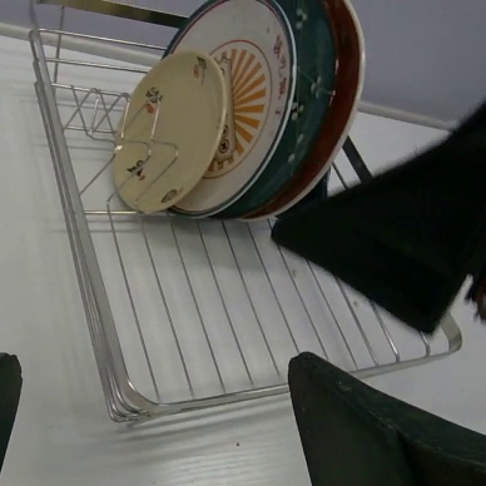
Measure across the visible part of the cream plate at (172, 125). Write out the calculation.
Actual size ≈ 14.7 cm
Edge pixels: (141, 211), (199, 53)
Size in the image = √((199 − 141)² + (211 − 53)²) = 168 px
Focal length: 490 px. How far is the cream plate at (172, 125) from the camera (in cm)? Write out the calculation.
Distance = focal length × actual size / size in the image = 490 × 14.7 / 168 = 42.9 cm
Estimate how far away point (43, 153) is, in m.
0.486
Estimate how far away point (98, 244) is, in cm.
45.6
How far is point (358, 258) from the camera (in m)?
0.187
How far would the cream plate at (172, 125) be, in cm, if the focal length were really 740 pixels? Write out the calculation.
Distance = focal length × actual size / size in the image = 740 × 14.7 / 168 = 64.8 cm
